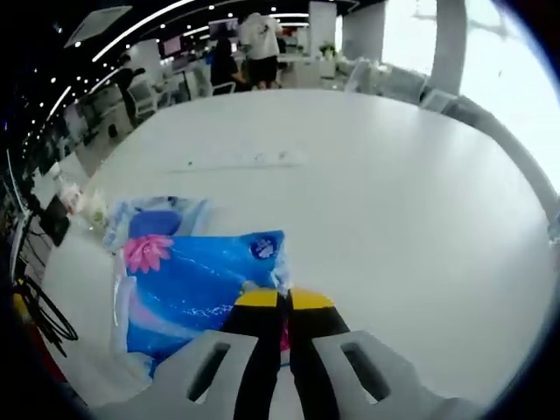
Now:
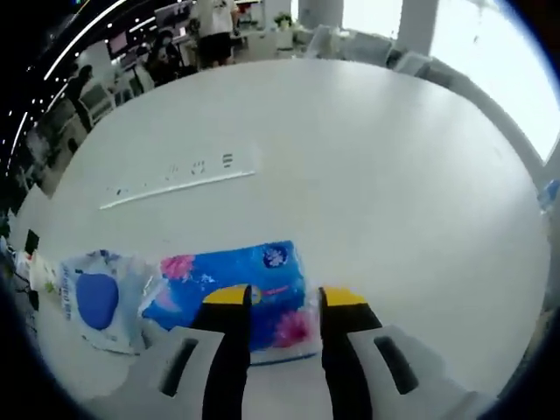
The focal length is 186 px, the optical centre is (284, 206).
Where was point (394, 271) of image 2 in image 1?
[386, 235]
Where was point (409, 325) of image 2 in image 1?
[397, 275]
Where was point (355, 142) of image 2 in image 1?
[371, 157]
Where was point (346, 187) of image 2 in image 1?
[358, 182]
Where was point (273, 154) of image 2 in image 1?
[312, 157]
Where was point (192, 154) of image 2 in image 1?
[253, 148]
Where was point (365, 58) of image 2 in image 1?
[400, 94]
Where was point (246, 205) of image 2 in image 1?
[291, 182]
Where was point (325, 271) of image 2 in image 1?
[338, 225]
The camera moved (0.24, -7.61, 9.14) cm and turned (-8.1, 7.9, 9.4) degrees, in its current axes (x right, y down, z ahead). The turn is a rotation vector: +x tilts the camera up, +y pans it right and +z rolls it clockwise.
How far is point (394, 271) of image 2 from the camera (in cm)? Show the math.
Same point in image 1: (386, 235)
Lens distortion: too large to triangulate
Depth ≈ 14.8 cm
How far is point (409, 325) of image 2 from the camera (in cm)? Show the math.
Same point in image 1: (397, 275)
Lens distortion: too large to triangulate
Depth ≈ 11.7 cm
